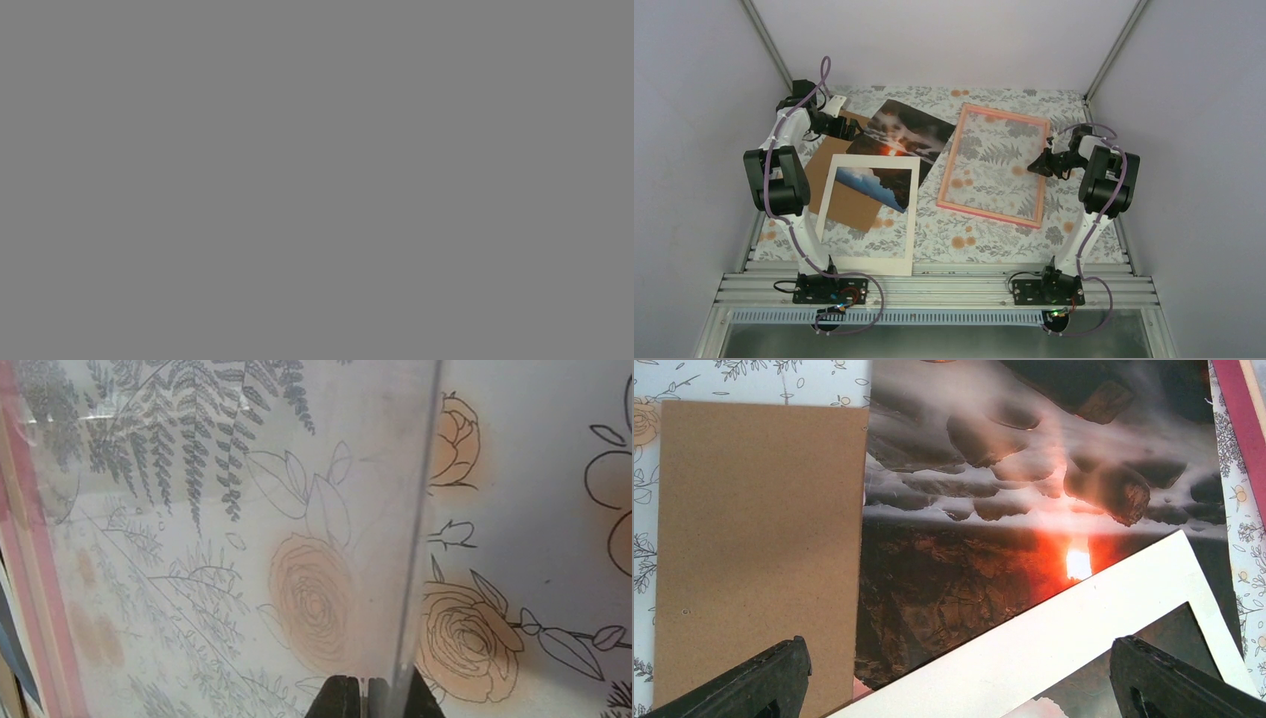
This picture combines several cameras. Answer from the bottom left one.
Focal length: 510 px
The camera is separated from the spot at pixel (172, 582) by 190 mm.
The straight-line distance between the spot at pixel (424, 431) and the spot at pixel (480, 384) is 14 mm.
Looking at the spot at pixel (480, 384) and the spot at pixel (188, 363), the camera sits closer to the spot at pixel (480, 384).
